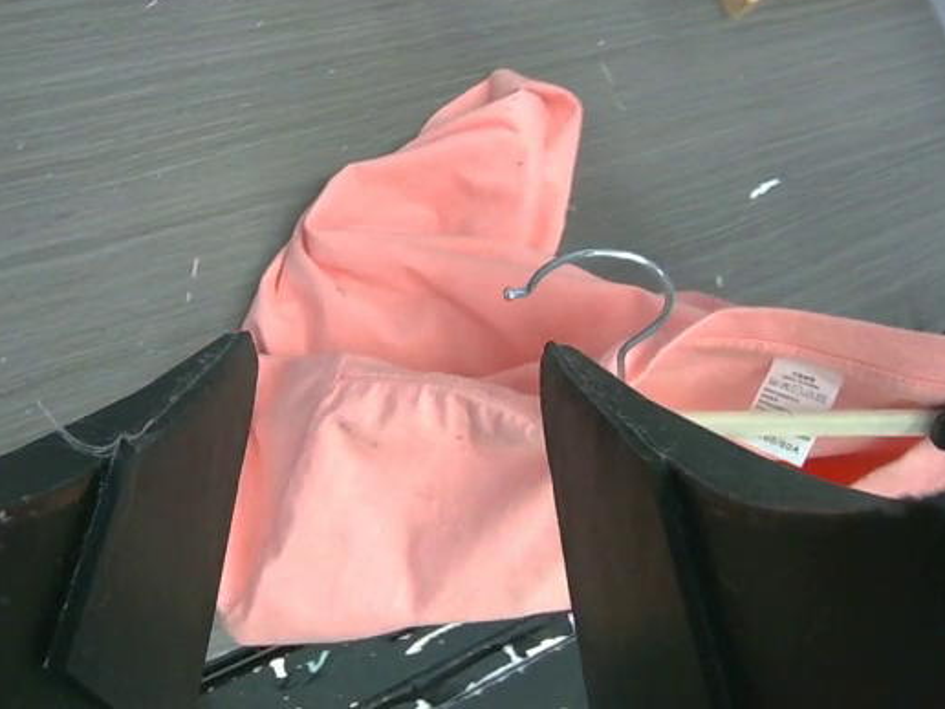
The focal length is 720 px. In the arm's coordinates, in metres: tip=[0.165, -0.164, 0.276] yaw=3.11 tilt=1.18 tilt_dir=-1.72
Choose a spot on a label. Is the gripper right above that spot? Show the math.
Label: pixel (795, 387)
Spot straight below the gripper: (263, 430)
Offset right in the image ≈ 0.173 m
Offset up in the image ≈ 0.008 m
Image right, in the arm's axes = (cos(yaw), sin(yaw)) = (cos(3.11), sin(3.11)) = (-1.000, 0.032)
Image up, in the arm's axes = (-sin(yaw), cos(yaw)) = (-0.032, -1.000)
Move = offset right * image right + offset up * image up = 0.173 * (-1.000, 0.032) + 0.008 * (-0.032, -1.000) = (-0.173, -0.002) m
New position = tip + move = (0.165, -0.164) + (-0.173, -0.002) = (-0.008, -0.166) m
Distance to move = sqrt((-0.173)^2 + (-0.002)^2) = 0.173 m
Lined up (within 0.02 m)? 0.173 >= 0.02, so no
